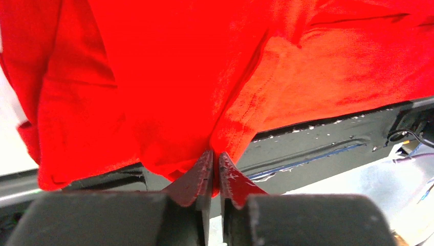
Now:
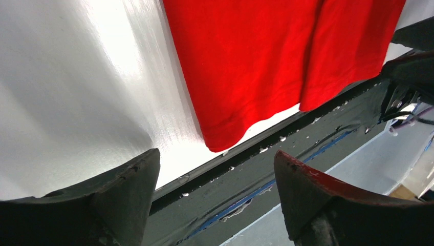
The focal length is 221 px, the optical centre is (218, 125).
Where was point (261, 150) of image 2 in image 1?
[293, 131]
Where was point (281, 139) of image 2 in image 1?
[310, 127]
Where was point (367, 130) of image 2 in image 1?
[374, 149]
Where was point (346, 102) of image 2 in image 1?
[362, 115]
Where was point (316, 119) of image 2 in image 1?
[338, 120]
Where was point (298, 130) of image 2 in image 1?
[323, 125]
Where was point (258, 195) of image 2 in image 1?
[280, 171]
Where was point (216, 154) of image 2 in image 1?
hidden
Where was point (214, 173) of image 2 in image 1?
[259, 136]
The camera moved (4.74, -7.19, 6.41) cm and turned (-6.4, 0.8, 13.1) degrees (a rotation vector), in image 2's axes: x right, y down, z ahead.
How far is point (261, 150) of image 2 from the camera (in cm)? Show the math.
Same point in image 1: (293, 131)
Lens distortion: small
Corrected for the turn = (293, 131) rotated by (6.4, -0.8, -13.1) degrees = (287, 90)
Disparity in y = 90 - 150 = -60 px
Pixels from centre = 90 - 125 = -35 px
Depth = (focal length × move down - pixels from centre × move ahead) / disparity = (221 × (-7.19) - (-35) × 6.41) / (-60) = (-1588.99 - (-224.35)) / (-60) = -1364.64 / (-60) = 22.7 cm
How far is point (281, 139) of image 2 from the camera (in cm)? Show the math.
Same point in image 1: (310, 127)
Lens distortion: small
Corrected for the turn = (310, 127) rotated by (6.4, -0.8, -13.1) degrees = (303, 82)
Disparity in y = 82 - 139 = -57 px
Pixels from centre = 82 - 125 = -43 px
Depth = (focal length × move down - pixels from centre × move ahead) / disparity = (221 × (-7.19) - (-43) × 6.41) / (-57) = (-1588.99 - (-275.63)) / (-57) = -1313.36 / (-57) = 23.0 cm
